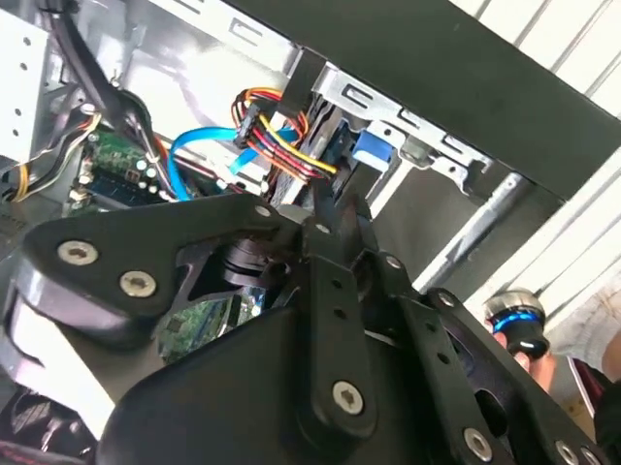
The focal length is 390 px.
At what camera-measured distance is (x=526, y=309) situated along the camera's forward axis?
1.358 feet

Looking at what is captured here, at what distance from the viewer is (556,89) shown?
143mm

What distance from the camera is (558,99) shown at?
5.68 inches

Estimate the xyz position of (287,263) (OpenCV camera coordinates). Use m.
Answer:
(-0.006, 0.010, 0.112)

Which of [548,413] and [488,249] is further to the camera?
[488,249]

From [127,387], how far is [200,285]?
0.134 feet

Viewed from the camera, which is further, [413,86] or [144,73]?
[144,73]

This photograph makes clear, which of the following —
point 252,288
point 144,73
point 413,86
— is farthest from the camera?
point 144,73

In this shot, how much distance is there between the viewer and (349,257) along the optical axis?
13.3 cm

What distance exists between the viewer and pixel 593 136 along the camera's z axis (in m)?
0.152

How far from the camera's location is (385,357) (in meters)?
0.086

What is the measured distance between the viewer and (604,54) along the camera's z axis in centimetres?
30.2

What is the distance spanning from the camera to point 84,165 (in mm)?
325

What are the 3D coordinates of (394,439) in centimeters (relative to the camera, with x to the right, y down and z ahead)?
(1.5, 3.7, 6.8)

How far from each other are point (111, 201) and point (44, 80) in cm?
17.2

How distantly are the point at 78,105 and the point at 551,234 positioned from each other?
0.439 m

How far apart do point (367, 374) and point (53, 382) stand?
56mm

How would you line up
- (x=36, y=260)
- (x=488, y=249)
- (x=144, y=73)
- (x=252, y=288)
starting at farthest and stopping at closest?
(x=144, y=73) > (x=488, y=249) > (x=252, y=288) > (x=36, y=260)

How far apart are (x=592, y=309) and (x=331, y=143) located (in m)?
0.706

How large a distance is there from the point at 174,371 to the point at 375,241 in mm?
87

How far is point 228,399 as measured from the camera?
2.40 inches

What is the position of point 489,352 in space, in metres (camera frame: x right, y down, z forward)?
(0.048, 0.032, 0.101)

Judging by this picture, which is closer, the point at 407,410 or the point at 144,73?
the point at 407,410
